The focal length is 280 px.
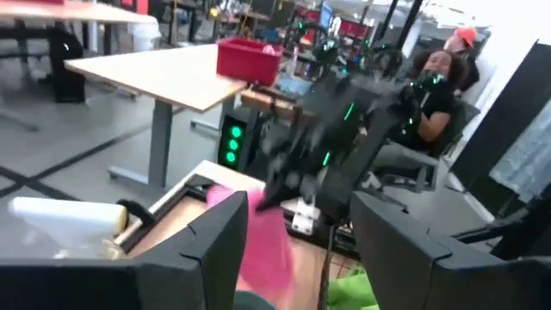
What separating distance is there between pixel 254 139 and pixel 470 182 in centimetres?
306.7

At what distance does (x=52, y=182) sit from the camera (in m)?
1.904

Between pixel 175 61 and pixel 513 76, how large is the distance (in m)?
3.902

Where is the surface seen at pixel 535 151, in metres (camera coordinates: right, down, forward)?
(2.652, -0.063, 2.830)

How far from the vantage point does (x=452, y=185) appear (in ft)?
12.027

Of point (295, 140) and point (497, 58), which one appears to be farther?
point (497, 58)

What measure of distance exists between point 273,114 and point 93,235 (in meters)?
1.552

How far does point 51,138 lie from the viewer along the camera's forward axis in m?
2.371

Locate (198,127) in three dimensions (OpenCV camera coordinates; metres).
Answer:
(-0.919, -0.352, 3.236)

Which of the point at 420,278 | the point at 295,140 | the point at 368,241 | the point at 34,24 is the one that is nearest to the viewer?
the point at 420,278

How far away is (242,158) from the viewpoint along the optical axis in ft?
7.600

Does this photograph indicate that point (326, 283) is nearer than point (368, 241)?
No

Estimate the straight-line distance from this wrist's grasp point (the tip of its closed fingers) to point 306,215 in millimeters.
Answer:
663

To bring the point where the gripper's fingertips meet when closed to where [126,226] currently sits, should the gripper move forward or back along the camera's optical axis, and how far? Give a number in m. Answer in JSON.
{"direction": "forward", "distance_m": 0.168}

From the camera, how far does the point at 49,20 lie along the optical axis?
2261 millimetres

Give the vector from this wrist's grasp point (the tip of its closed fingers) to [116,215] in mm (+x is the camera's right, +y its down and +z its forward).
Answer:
(-159, 35, 147)

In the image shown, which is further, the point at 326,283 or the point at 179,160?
the point at 179,160

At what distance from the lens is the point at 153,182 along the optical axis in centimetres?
199.6

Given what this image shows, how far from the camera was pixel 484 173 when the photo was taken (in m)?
3.427

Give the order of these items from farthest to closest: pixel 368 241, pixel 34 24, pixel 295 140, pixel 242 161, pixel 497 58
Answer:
pixel 497 58 > pixel 34 24 > pixel 242 161 > pixel 295 140 > pixel 368 241

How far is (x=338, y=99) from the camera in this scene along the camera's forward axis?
1.190ft

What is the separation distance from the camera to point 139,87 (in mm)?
1404

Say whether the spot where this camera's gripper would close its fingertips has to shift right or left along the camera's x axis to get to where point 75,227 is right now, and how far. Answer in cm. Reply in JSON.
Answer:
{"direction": "left", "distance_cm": 19.0}

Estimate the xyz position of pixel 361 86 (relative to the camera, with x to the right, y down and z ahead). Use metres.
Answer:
(0.108, -0.092, 0.361)

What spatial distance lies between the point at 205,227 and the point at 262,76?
2023 millimetres

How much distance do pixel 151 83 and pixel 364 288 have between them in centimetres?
144.7

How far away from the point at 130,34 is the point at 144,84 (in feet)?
11.308
